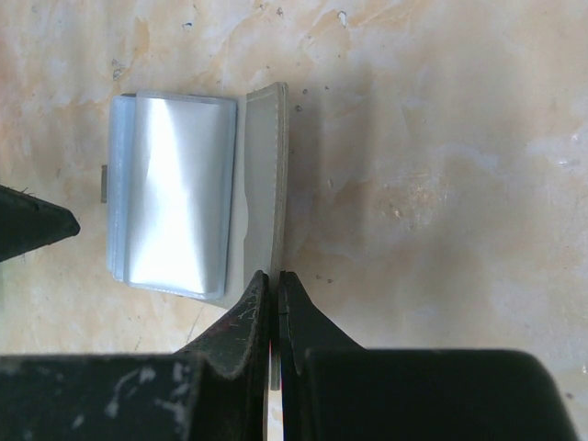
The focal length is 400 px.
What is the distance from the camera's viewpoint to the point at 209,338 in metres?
0.08

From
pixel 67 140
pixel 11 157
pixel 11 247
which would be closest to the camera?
pixel 11 247

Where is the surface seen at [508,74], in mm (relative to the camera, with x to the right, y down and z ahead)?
(72, -49, 133)

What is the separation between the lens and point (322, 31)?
0.16 m

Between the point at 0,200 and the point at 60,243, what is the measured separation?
0.09 metres

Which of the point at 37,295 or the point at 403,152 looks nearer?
the point at 403,152

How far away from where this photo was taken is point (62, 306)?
0.28 metres

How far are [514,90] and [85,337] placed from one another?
28.5 centimetres

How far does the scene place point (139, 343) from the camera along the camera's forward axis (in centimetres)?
24.3

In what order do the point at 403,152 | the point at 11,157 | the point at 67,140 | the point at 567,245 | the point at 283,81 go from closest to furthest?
the point at 567,245 → the point at 403,152 → the point at 283,81 → the point at 67,140 → the point at 11,157

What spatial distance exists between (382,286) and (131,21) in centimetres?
19.3

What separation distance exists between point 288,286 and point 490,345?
8.1 cm

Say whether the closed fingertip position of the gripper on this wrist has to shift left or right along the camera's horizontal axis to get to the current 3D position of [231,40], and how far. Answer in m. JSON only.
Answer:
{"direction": "left", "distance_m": 0.024}

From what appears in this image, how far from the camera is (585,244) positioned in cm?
12.8

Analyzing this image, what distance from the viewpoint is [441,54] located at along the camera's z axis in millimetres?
143

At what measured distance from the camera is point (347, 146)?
163mm

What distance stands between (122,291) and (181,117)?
0.13m

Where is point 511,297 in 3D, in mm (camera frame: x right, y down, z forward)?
(77, 27, 140)

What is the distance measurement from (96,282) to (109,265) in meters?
0.07

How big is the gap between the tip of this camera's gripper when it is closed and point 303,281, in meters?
0.03

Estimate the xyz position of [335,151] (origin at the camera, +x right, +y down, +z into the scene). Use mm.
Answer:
(17, -29, 166)

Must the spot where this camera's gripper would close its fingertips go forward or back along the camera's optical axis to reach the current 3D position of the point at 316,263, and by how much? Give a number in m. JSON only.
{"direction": "forward", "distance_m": 0.028}

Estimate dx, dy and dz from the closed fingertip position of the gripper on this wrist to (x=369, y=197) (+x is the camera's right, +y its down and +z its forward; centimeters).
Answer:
(3.6, -3.1, 1.3)

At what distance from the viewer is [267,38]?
17.6 cm

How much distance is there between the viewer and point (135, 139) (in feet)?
0.60

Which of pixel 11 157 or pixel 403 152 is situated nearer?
pixel 403 152

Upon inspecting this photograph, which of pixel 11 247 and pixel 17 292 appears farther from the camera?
pixel 17 292
